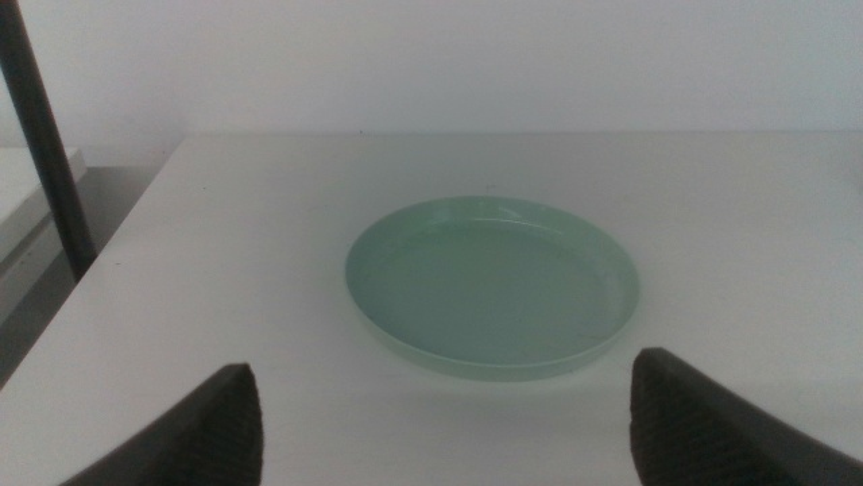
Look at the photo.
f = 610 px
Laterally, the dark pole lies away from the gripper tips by 24 centimetres left.
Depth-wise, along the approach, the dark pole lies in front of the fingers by 27 centimetres.
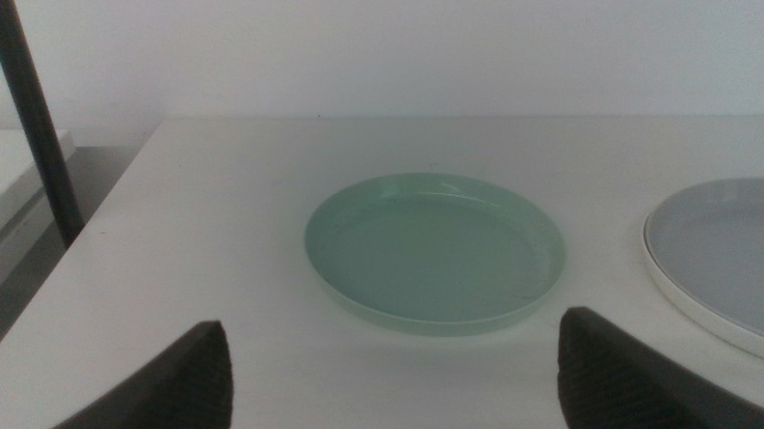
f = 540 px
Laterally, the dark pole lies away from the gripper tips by 24 centimetres left.
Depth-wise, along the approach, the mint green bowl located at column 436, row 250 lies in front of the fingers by 27 centimetres.
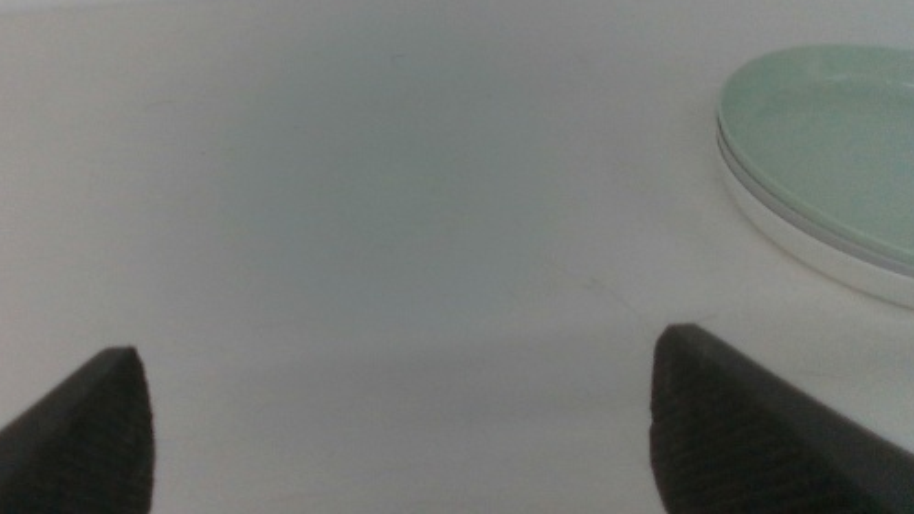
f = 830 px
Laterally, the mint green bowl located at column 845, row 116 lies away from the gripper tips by 25 centimetres right.
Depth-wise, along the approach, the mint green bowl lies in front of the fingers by 34 centimetres.
